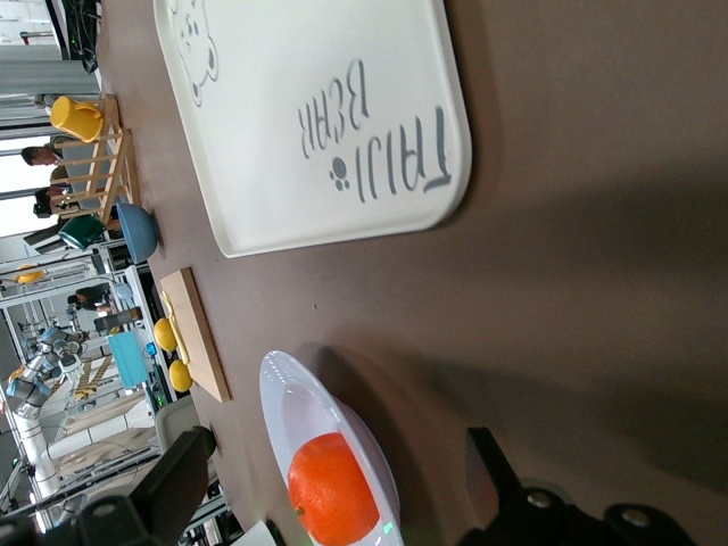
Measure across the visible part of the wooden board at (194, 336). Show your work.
True span ≈ 23.7 cm
Opposite edges: (175, 273), (213, 396)
Span in pixels = √((213 − 175)² + (396 − 273)²) = 129 px
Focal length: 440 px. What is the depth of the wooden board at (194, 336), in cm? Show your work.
Distance = focal length × true span ÷ span in pixels = 440 × 23.7 ÷ 129 = 80.8 cm
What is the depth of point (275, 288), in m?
0.406
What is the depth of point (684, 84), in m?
0.110
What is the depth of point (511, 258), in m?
0.171
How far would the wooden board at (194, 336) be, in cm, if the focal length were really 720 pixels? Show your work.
Distance = focal length × true span ÷ span in pixels = 720 × 23.7 ÷ 129 = 132.3 cm
